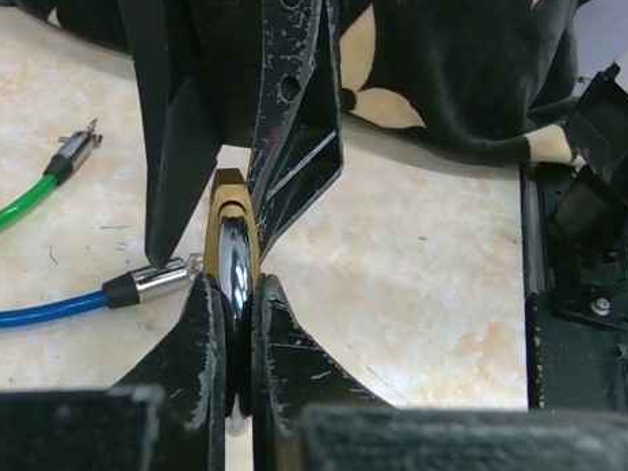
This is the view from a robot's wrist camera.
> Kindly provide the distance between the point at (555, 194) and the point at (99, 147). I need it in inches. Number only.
17.1
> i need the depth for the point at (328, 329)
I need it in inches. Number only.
17.2
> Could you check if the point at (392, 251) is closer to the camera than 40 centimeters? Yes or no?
No
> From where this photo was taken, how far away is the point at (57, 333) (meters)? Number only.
0.391
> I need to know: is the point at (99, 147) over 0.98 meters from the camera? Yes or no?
No
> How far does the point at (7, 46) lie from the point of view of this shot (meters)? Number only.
0.627
